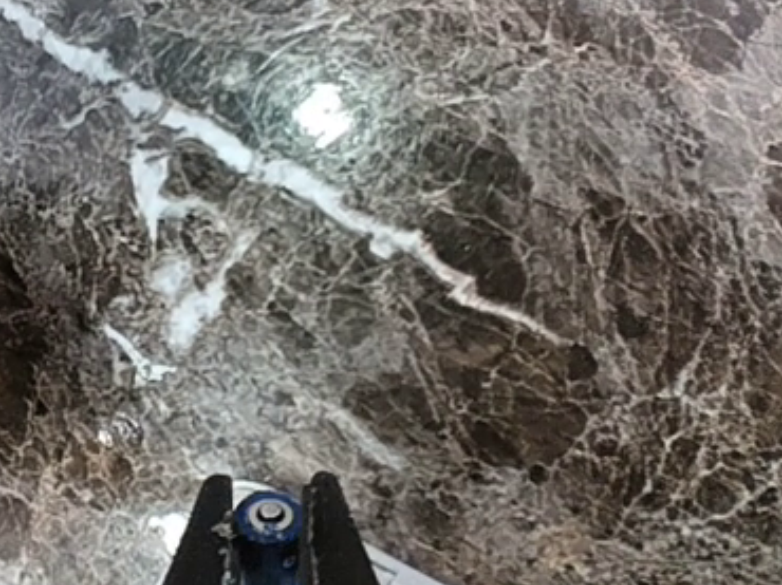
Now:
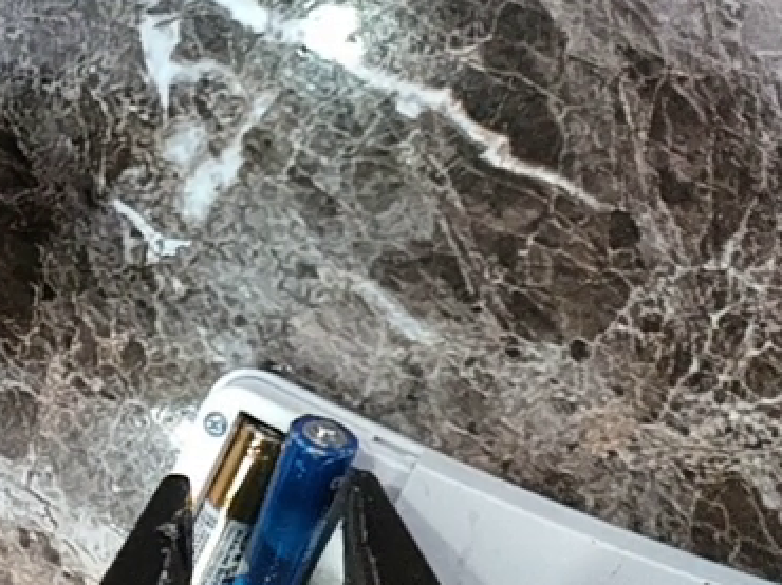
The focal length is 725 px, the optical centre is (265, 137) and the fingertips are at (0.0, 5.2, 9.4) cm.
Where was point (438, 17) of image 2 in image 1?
[411, 162]
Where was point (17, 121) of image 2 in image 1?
[13, 244]
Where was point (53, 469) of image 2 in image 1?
[44, 572]
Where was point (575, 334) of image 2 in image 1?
[535, 459]
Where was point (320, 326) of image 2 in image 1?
[296, 450]
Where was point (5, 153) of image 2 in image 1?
[1, 273]
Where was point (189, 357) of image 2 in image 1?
[173, 475]
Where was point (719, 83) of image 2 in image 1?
[677, 221]
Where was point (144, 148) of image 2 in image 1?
[133, 278]
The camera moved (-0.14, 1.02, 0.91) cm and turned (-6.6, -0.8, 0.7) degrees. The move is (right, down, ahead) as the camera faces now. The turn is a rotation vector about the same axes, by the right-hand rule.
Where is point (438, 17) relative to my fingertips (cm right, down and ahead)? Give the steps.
Same point in image 1: (411, 162)
Lens distortion: small
Without the rotation = (411, 162) rotated by (6.6, 0.8, -0.7) degrees = (422, 76)
Shift in y = 76 - 17 = 59 px
Pixels from centre = 76 - 137 = -61 px
Depth = (focal length * move down - pixels from centre * move ahead) / shift = (725 * 1.02 - (-61) * 0.91) / 59 = (739.5 - (-55.51)) / 59 = 795.01 / 59 = 13.5 cm
Right of the camera = (x - centre x) * depth / focal length = (438 - 265) * 13.5 / 725 = 3.2 cm
Down from the camera = (y - centre y) * depth / focal length = (17 - 137) * 13.5 / 725 = -2.2 cm
From the fingertips = (right, down, depth) - fingertips = (3.2, -2.2, 13.5) - (0.0, 5.2, 9.4) = (3.2, -7.4, 4.1) cm
Between the fingers? no
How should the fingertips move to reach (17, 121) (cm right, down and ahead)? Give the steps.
Same point in image 1: (13, 244)
Lens distortion: too large to triangulate
Depth by eye ≈ 15.1 cm
Right of the camera ≈ -5.4 cm
Down from the camera ≈ -0.3 cm
From the fingertips = (right, down, depth) - fingertips = (-5.4, -0.3, 15.1) - (0.0, 5.2, 9.4) = (-5.4, -5.5, 5.7) cm
Between the fingers? no
